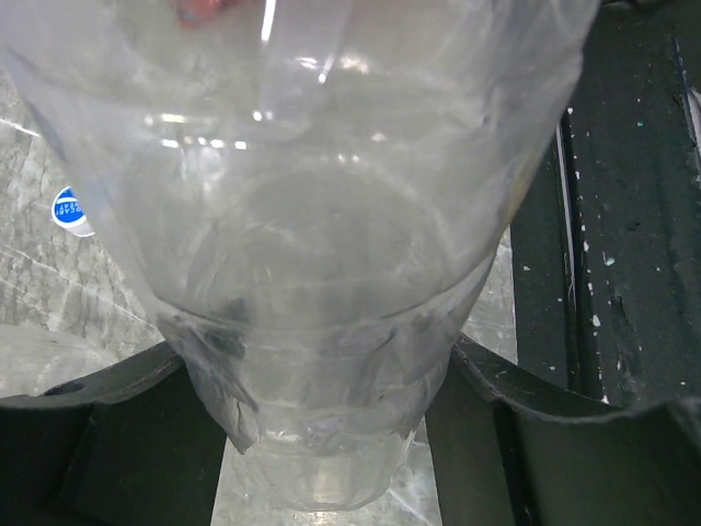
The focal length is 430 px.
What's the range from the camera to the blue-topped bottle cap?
25.6 cm.
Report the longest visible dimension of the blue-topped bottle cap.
2.7 cm.
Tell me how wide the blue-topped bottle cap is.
1.7 cm.
